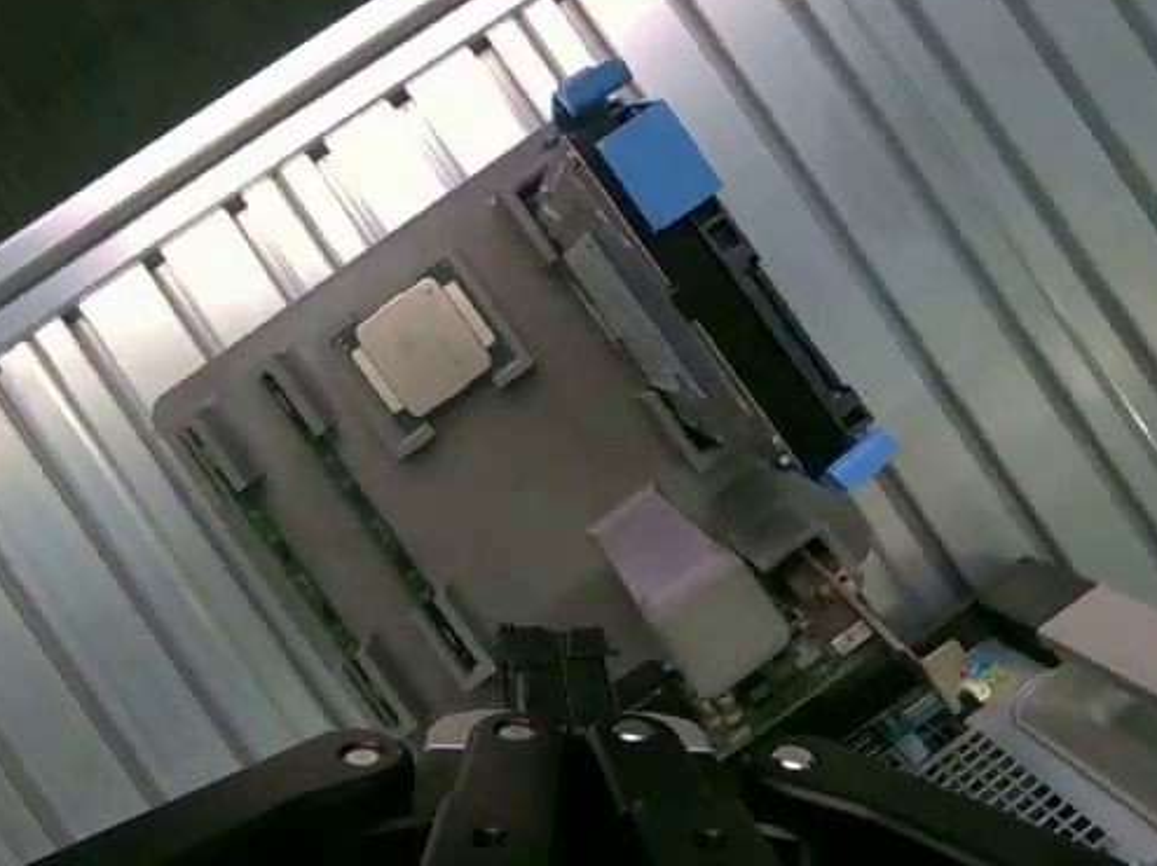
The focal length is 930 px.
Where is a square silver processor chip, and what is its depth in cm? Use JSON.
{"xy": [422, 347], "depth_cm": 35.3}
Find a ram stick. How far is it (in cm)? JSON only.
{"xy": [364, 504], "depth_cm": 36.2}
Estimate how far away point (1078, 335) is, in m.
0.39
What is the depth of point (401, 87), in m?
0.38
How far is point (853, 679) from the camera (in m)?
0.36
